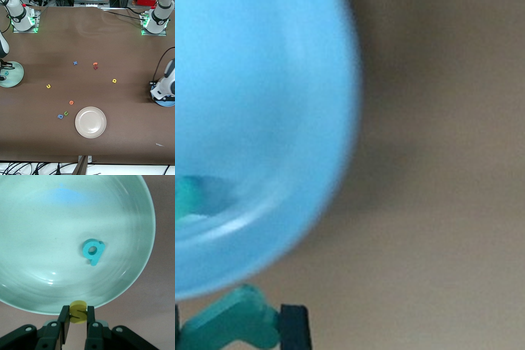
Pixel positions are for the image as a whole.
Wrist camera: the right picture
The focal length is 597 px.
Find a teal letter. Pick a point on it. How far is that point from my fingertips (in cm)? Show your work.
Where the fingertips would meet: at (227, 339), depth ≈ 16.4 cm
Teal letter: at (230, 325), depth ≈ 14.6 cm
Ahead = object depth - fingertip depth = 14.6 - 16.4 = -1.8 cm
Right of the fingertips ≈ 0.2 cm
Down from the fingertips ≈ -1.0 cm
Total distance = sqrt(ahead^2 + right^2 + down^2) = sqrt((-1.8)^2 + 0.2^2 + (-1.0)^2) = 2.1 cm
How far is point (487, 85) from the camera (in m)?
0.20
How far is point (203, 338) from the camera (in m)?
0.15
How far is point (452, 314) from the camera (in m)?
0.26
